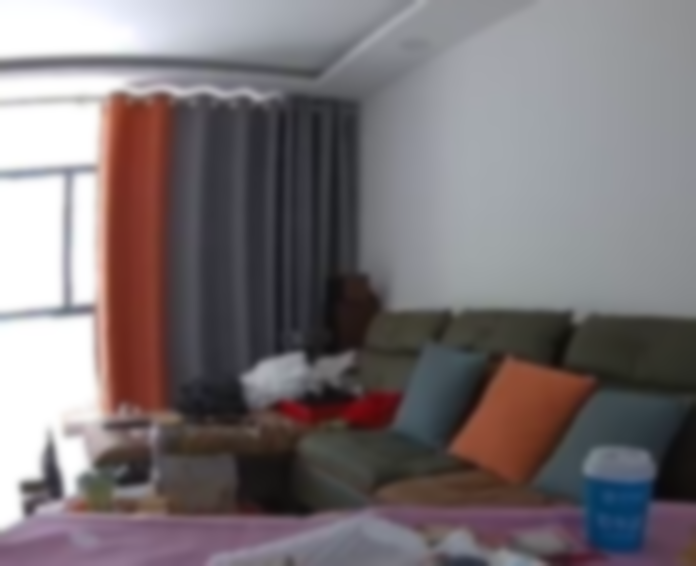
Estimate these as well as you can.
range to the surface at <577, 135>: 251 centimetres
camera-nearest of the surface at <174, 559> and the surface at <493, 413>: the surface at <174, 559>
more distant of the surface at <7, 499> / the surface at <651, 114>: the surface at <7, 499>
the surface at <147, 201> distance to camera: 382 centimetres
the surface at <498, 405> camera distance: 208 centimetres
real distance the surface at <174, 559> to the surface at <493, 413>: 176 centimetres
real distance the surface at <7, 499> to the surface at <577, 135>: 337 centimetres
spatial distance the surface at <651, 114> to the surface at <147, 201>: 281 centimetres
